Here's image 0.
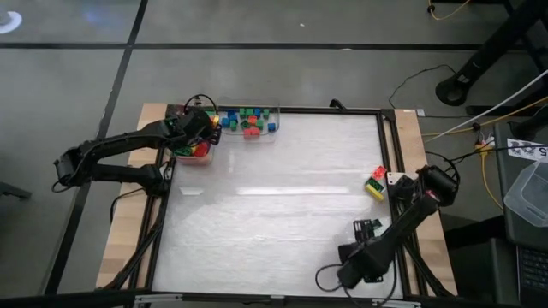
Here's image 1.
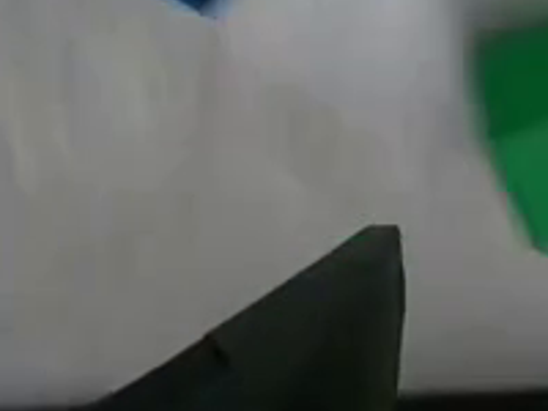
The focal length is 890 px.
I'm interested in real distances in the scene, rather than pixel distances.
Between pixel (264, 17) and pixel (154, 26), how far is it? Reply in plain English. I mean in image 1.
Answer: The vector from pixel (154, 26) to pixel (264, 17) has a length of 0.02 m.
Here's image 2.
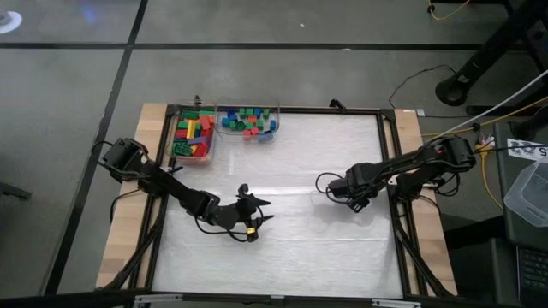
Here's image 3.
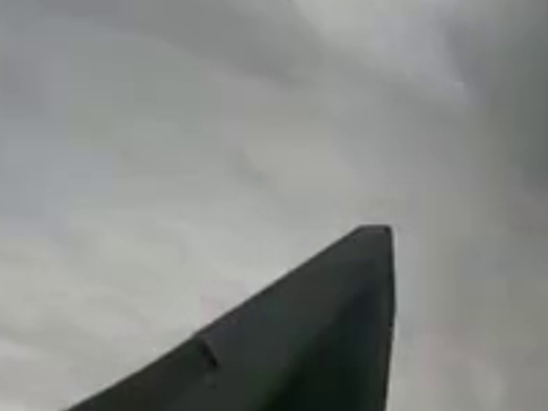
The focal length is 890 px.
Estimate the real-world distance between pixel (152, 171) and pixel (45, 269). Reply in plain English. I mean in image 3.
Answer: Pixel (152, 171) and pixel (45, 269) sit about 0.02 m from each other.
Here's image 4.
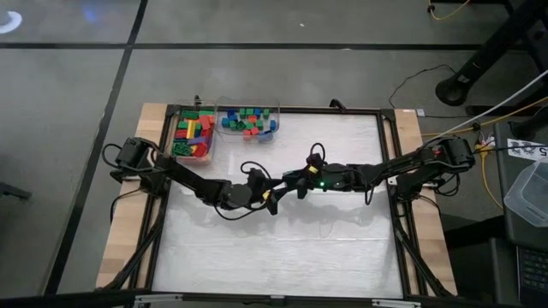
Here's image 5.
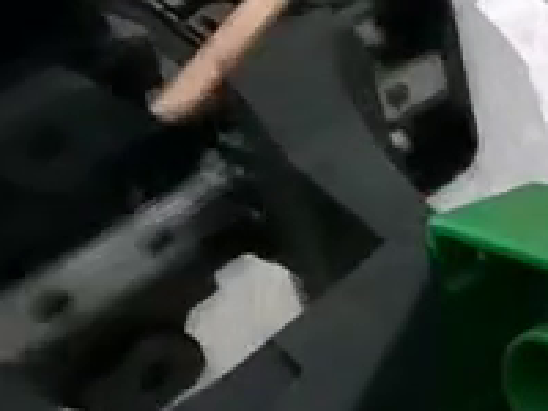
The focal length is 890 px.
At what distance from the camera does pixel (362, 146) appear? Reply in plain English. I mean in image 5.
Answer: Pixel (362, 146) lies at roughly 0.15 m from the camera.
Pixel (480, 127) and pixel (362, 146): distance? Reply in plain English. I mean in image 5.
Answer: Straight-line distance, pixel (480, 127) to pixel (362, 146): 0.27 m.
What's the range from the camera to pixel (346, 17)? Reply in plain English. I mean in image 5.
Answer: From the lens, pixel (346, 17) is about 0.18 m away.
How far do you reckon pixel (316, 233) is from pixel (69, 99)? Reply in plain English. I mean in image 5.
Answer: The vector from pixel (316, 233) to pixel (69, 99) has a length of 0.05 m.
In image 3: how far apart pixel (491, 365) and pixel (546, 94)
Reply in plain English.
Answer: Going straight from pixel (491, 365) to pixel (546, 94) covers 0.06 m.
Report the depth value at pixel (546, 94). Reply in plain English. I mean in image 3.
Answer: Pixel (546, 94) appears at a camera distance of 0.13 m.
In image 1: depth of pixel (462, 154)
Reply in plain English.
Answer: Looking through the camera, pixel (462, 154) is about 0.18 m away.
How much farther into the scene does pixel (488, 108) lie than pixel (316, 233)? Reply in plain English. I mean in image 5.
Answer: The front-to-back separation from pixel (316, 233) back to pixel (488, 108) is 0.25 m.
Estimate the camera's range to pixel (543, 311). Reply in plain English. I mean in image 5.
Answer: The distance from the camera to pixel (543, 311) is 0.09 m.
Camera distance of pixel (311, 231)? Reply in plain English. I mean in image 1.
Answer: The distance between the lens and pixel (311, 231) is 0.20 m.
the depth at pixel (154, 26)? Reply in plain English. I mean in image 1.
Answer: Pixel (154, 26) is at a depth of 0.17 m.
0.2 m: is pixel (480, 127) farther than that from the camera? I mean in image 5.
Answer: yes
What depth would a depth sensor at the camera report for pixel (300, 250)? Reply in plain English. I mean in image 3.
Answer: Pixel (300, 250) sits 0.14 m from the camera.
